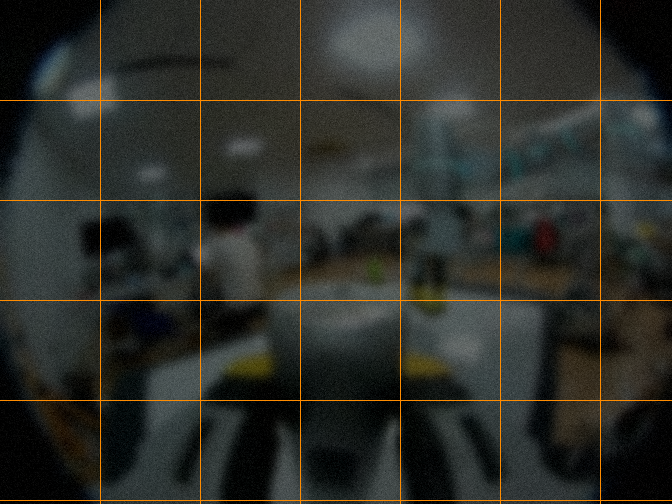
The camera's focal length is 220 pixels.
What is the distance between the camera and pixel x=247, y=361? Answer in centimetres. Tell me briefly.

Estimated at 8.8 cm.

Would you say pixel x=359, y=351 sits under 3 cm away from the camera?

No

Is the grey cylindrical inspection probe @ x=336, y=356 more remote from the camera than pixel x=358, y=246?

No

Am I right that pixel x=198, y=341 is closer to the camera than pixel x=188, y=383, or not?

No

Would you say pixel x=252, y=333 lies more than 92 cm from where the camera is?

No

